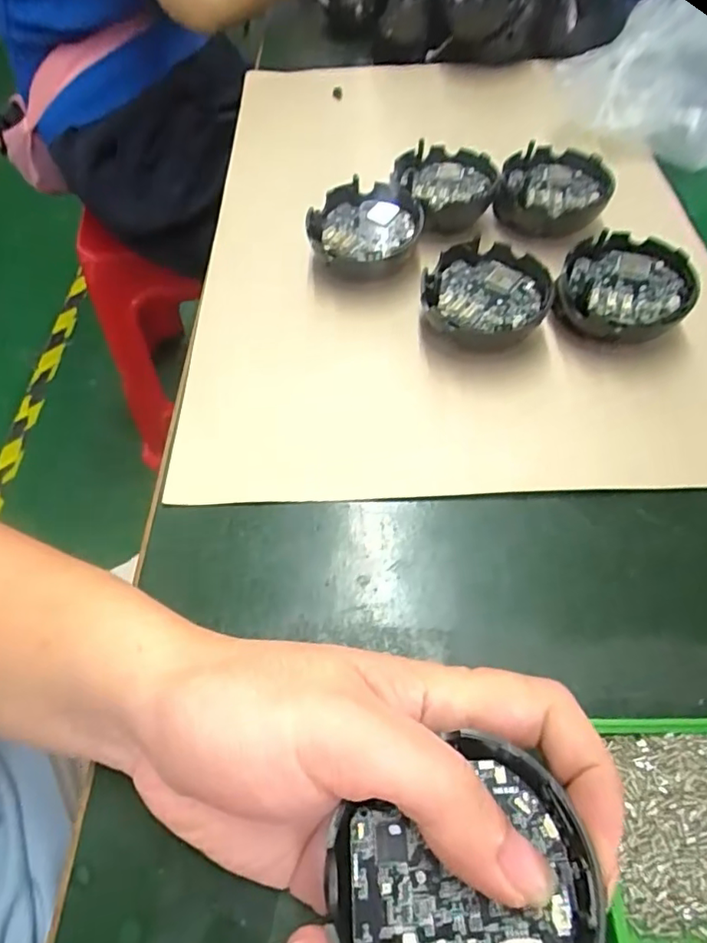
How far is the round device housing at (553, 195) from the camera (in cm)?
38.0
